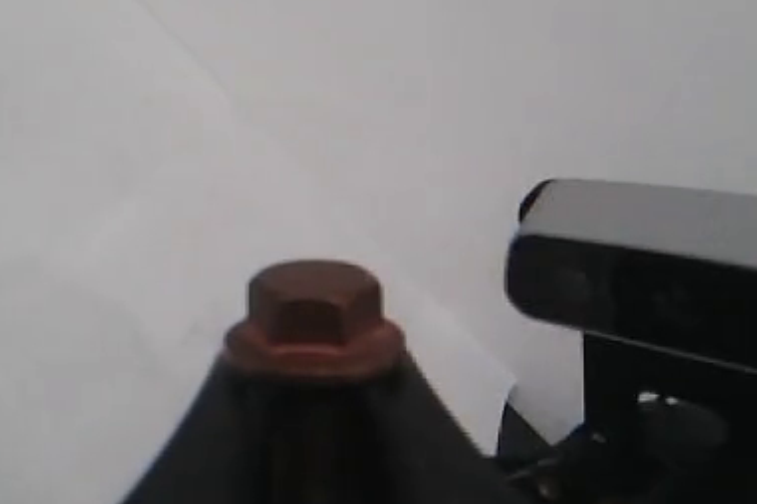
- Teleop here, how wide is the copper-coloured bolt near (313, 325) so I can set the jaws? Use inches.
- about 0.7 in
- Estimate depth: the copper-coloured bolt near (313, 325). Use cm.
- about 10.6 cm
